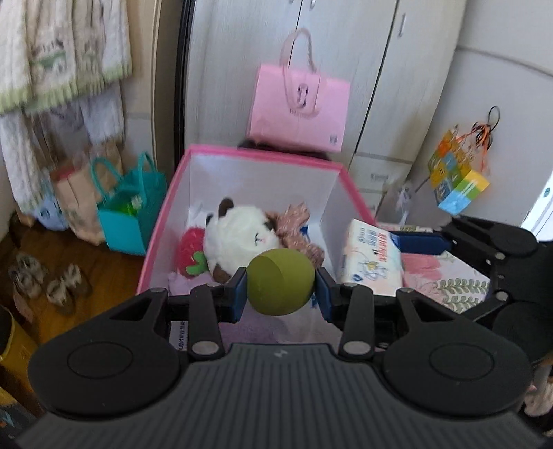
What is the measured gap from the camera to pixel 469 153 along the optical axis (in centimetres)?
69.4

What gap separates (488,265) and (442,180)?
82.6cm

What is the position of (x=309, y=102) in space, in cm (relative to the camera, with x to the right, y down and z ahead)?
(10.1, -36.6, 79.4)

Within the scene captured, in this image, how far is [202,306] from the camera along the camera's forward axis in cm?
8.5

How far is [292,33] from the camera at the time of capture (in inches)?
28.54

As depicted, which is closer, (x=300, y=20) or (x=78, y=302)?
(x=300, y=20)

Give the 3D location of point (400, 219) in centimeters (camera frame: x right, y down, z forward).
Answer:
(58.0, 3.1, 113.5)

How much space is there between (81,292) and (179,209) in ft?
3.137

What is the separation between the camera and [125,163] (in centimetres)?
104.1

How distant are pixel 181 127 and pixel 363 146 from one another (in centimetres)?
76.5

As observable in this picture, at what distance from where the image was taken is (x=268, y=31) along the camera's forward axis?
2.341 feet

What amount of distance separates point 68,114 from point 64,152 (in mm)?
268

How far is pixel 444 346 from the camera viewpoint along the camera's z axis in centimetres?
5.0

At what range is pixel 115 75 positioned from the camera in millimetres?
669

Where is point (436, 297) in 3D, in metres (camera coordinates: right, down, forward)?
(0.241, 0.129, 0.326)

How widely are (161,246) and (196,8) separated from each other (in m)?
0.840

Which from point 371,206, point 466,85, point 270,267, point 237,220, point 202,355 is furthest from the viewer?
point 371,206

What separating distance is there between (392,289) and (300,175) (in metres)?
0.224

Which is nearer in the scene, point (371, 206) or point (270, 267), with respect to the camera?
point (270, 267)

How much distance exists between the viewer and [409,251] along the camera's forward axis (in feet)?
0.613

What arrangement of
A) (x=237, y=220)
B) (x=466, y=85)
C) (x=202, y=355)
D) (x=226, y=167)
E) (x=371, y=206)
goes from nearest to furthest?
(x=202, y=355), (x=237, y=220), (x=226, y=167), (x=466, y=85), (x=371, y=206)

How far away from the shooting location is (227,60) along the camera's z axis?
761 mm

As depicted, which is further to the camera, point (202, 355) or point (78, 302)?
point (78, 302)
